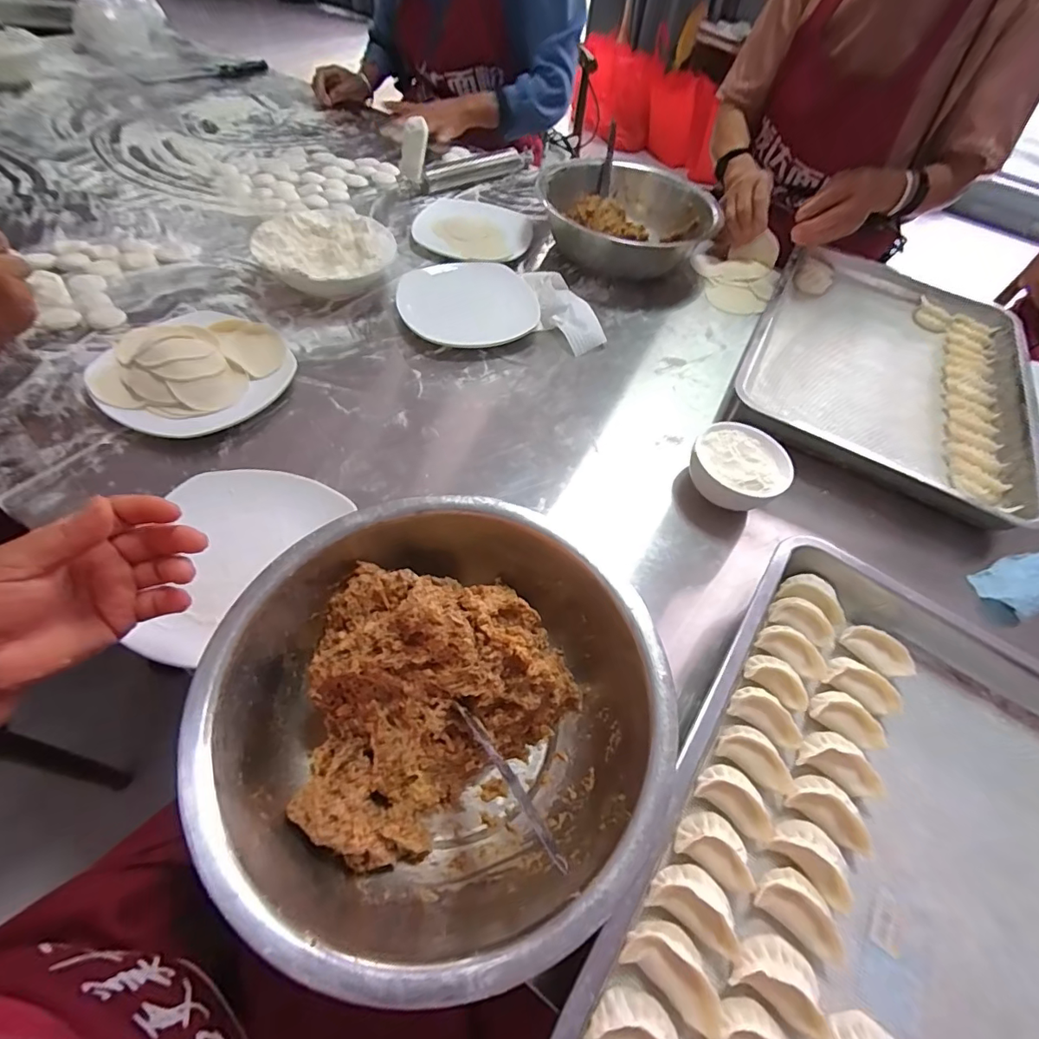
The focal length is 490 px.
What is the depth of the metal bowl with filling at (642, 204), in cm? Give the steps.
Opposite edges: (544, 207), (722, 220)
Actual span ~ 27.6 cm
Span in pixels = sqrt((722 - 544)**2 + (220 - 207)**2) = 178 px
Depth = focal length * actual span / span in pixels = 490 * 27.6 / 178 = 76.0 cm
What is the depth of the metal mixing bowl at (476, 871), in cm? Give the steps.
Opposite edges: (437, 495), (433, 1009)
Actual span ~ 33.9 cm
Span in pixels = sqrt((437 - 433)**2 + (1009 - 495)**2) = 514 px
Depth = focal length * actual span / span in pixels = 490 * 33.9 / 514 = 32.3 cm
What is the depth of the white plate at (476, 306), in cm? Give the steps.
Opposite edges: (395, 306), (540, 306)
Actual span ~ 19.0 cm
Span in pixels = 540 - 395 = 145 px
Depth = focal length * actual span / span in pixels = 490 * 19.0 / 145 = 64.2 cm
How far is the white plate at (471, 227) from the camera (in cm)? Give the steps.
Opposite edges: (410, 228), (533, 234)
Actual span ~ 19.0 cm
Span in pixels = sqrt((533 - 410)**2 + (234 - 228)**2) = 123 px
Depth = focal length * actual span / span in pixels = 490 * 19.0 / 123 = 75.7 cm
